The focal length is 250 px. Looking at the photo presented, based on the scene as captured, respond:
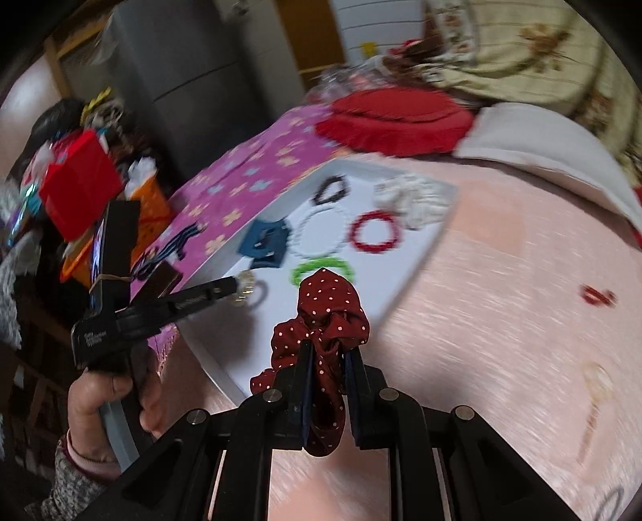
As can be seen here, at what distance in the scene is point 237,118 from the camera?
1117 millimetres

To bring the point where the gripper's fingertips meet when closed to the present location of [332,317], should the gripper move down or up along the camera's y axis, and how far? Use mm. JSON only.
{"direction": "up", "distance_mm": 22}

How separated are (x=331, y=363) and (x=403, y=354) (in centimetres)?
12.0

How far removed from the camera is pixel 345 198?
339mm

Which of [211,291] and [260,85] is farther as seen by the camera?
[260,85]

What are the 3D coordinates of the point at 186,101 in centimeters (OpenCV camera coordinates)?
(-65.6, -87.6, 80.4)

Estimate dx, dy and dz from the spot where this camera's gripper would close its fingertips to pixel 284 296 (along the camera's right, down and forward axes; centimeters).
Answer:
(-4.2, -2.3, 13.2)

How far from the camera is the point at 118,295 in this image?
0.12 metres

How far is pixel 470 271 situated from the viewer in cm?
22.7

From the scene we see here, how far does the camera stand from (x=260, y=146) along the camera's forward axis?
578 millimetres

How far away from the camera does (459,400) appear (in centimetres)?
16.2

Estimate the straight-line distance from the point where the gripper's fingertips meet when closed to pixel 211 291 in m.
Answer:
0.10

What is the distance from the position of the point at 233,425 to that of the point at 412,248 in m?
0.25

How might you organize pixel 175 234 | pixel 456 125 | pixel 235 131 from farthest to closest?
pixel 235 131 > pixel 175 234 > pixel 456 125

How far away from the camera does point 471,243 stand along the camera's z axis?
247 mm

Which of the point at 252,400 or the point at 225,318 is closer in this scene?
the point at 252,400

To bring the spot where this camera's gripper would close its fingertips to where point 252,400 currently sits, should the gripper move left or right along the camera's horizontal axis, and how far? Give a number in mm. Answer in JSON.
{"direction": "left", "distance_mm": 25}

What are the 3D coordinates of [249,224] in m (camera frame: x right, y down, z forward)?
(-0.098, -0.079, 0.311)

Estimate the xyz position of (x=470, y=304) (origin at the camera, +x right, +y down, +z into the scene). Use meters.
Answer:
(0.142, 0.020, 0.207)

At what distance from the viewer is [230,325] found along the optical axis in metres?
0.26

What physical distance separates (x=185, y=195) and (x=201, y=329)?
1.455 feet

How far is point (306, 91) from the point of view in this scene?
3.680 feet

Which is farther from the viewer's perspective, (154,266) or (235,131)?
(235,131)

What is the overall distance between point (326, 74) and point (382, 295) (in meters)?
0.82

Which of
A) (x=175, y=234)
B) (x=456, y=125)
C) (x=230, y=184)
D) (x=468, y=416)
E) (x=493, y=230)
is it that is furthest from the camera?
(x=230, y=184)

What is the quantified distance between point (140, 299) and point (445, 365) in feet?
1.42

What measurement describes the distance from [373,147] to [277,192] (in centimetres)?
19.6
